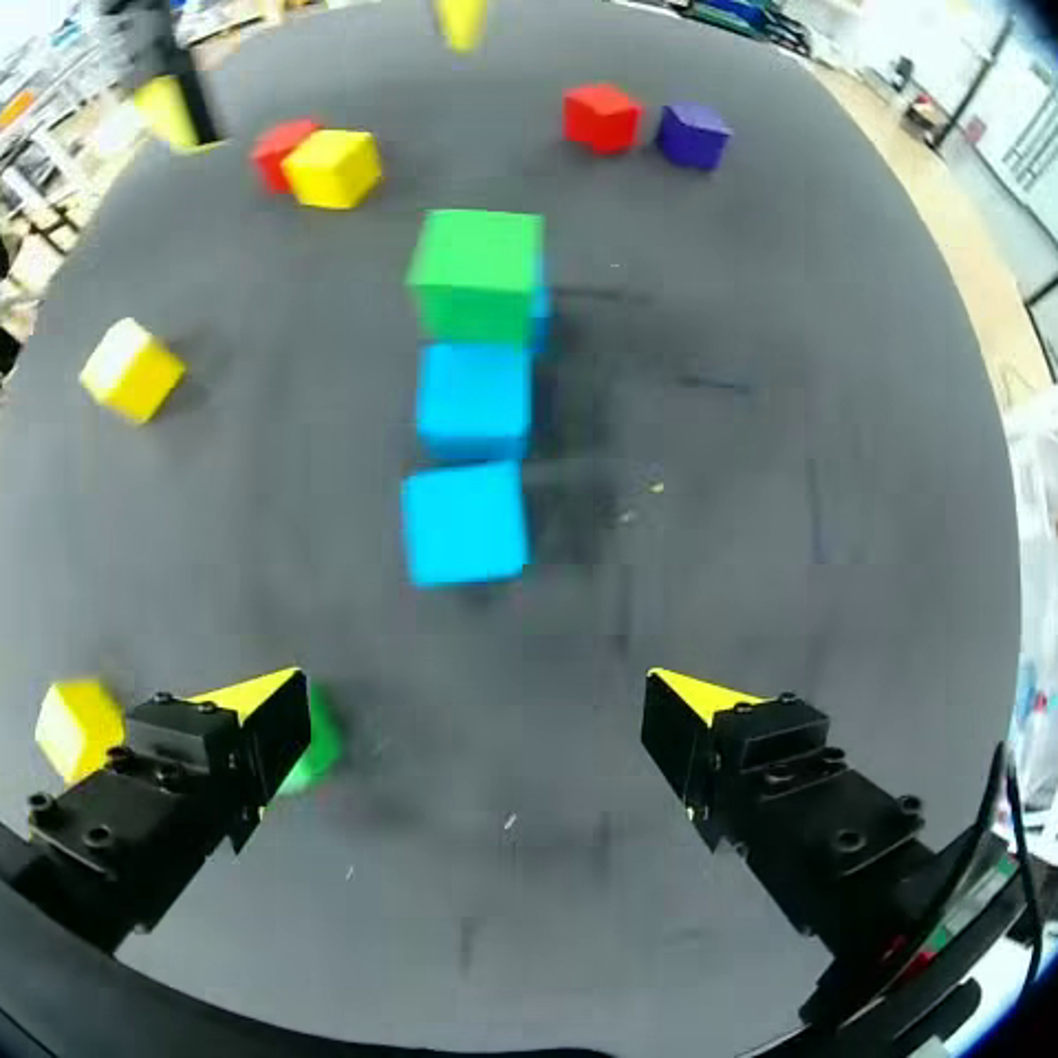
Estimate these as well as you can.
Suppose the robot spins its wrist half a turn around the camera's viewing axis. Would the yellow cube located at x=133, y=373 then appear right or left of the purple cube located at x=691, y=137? Right
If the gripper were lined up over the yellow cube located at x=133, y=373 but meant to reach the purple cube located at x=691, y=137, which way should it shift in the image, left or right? Right
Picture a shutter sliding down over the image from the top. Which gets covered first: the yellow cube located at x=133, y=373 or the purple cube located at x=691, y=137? The purple cube
